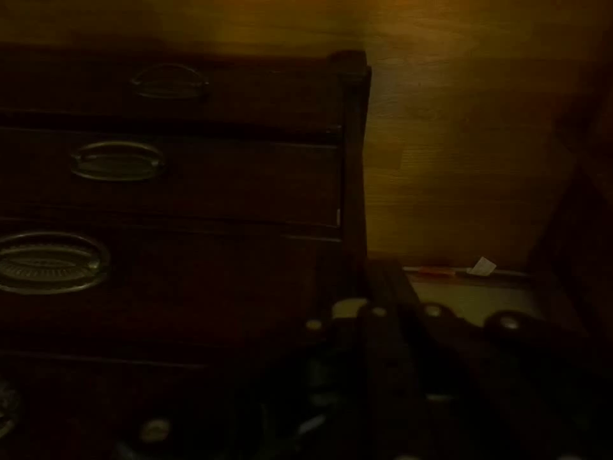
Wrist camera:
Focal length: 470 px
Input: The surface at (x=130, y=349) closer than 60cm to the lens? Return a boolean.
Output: True
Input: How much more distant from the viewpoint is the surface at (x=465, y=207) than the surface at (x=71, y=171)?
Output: 52.7cm
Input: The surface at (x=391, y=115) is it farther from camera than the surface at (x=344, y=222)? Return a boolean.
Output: True
